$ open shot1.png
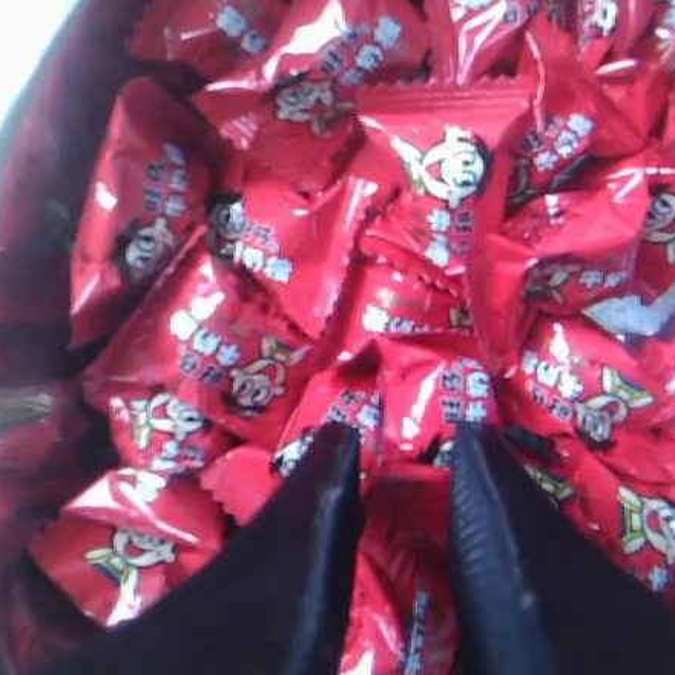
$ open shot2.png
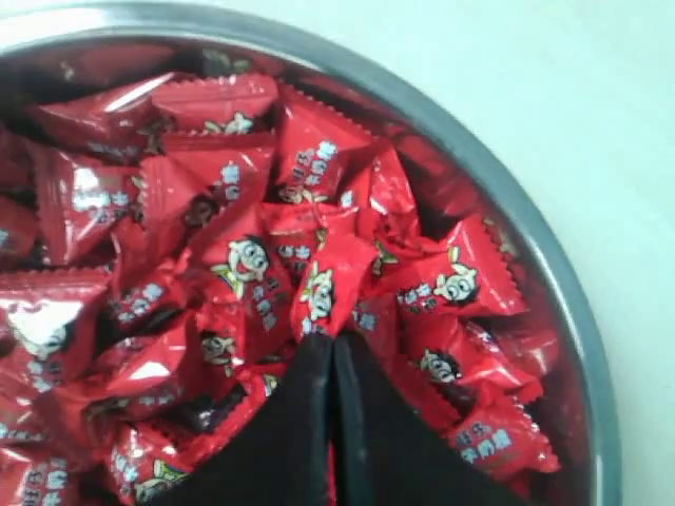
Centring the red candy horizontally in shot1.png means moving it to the right.
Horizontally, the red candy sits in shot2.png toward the left.
